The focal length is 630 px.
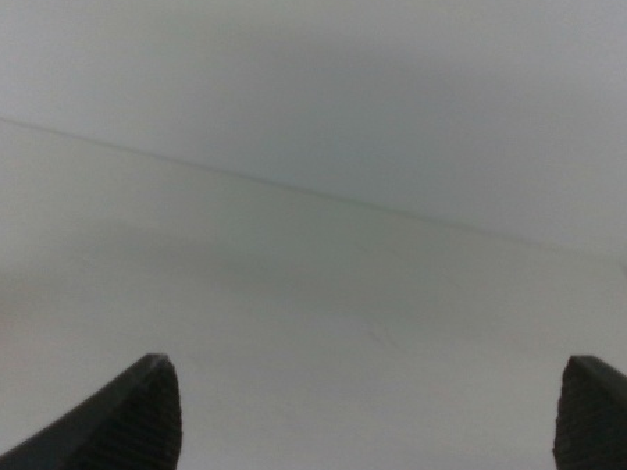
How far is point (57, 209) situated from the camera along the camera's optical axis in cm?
56.5

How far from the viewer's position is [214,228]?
577mm

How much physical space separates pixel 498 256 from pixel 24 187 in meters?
0.456

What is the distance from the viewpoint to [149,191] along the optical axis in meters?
0.620

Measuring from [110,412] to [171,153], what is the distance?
606 mm

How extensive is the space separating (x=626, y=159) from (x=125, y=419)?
1.942 ft

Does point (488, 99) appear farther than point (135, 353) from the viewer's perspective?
Yes

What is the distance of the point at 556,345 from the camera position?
500 mm

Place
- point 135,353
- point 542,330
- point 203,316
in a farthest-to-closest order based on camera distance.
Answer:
1. point 542,330
2. point 203,316
3. point 135,353

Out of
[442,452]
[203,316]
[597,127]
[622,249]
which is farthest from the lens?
[622,249]

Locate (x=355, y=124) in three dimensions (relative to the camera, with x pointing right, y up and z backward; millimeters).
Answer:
(41, 108, -615)

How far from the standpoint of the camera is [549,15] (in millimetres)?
538

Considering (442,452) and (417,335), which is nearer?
(442,452)

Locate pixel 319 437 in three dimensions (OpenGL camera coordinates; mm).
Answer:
(3, -122, -380)

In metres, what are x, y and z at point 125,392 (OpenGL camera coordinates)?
(-0.029, -0.024, -0.097)

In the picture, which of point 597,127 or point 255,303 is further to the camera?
point 597,127

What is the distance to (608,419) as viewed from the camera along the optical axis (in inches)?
3.91

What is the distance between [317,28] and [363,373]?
321 millimetres

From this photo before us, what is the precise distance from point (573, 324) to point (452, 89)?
236mm

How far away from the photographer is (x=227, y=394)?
399 millimetres

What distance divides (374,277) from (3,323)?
0.944 ft

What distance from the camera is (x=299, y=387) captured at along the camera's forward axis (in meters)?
0.415

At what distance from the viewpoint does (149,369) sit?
10.6cm
